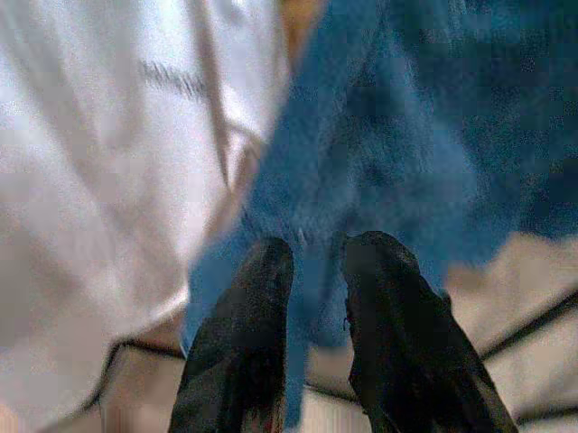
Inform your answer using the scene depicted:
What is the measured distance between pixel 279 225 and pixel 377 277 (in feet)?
0.149

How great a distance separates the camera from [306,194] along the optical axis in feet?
0.361

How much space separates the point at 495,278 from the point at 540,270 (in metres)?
0.112

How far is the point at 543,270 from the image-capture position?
837 millimetres

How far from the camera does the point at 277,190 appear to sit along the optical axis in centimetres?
10.9

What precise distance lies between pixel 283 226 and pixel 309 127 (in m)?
0.032

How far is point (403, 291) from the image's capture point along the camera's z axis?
70 mm

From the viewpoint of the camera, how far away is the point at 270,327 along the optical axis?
0.065m

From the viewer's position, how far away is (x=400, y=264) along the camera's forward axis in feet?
0.256

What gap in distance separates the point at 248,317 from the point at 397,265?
3.4 centimetres

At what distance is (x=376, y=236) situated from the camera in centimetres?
8.8

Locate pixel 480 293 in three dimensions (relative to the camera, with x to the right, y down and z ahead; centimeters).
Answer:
(43.0, 18.7, 81.1)

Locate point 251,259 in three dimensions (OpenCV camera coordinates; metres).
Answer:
(-0.008, 0.011, 0.082)

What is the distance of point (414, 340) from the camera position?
0.061 m

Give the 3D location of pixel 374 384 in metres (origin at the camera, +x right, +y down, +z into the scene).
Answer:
(0.015, 0.031, 0.063)

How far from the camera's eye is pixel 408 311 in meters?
0.066

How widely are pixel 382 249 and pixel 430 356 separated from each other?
2.9 centimetres

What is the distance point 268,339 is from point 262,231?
5.5cm
